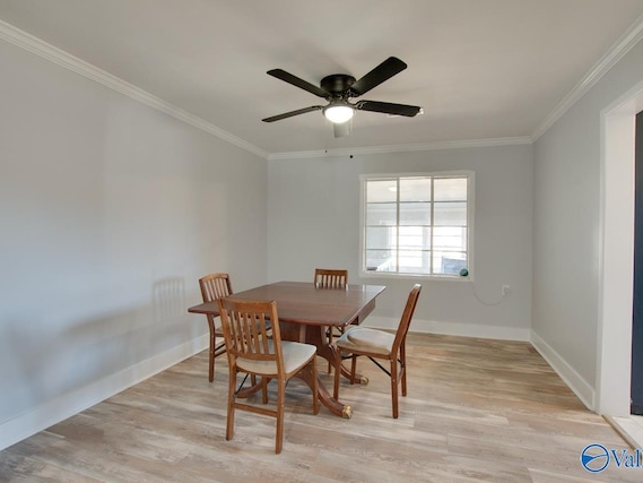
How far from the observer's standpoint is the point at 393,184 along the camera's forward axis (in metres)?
4.39

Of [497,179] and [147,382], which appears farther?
[497,179]

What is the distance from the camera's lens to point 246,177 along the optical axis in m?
4.34

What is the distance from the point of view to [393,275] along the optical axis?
4.33 meters

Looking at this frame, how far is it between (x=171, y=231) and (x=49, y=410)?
1.57 metres

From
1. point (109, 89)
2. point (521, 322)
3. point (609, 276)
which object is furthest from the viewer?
point (521, 322)

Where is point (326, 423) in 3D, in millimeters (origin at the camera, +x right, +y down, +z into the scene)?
(32, 1211, 2177)

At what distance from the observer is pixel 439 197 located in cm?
420

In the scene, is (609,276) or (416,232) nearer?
(609,276)

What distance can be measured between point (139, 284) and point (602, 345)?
11.7ft

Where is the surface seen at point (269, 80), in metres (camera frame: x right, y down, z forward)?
(-0.40, -1.23, 2.52)

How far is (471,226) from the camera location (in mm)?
4051

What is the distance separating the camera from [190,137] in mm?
3366

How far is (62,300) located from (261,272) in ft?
8.63

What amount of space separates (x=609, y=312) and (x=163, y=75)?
360 cm

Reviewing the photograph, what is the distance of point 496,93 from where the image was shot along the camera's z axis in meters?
2.69

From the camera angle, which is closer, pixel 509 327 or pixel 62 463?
pixel 62 463

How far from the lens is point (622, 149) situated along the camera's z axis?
213cm

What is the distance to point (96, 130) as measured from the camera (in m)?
2.47

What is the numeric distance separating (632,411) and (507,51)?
2648 mm

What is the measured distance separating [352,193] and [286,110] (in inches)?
66.2

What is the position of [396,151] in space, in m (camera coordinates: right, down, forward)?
(0.99, -1.19, 4.30)

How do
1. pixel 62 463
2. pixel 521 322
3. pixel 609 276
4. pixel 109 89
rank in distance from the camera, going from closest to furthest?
pixel 62 463, pixel 609 276, pixel 109 89, pixel 521 322
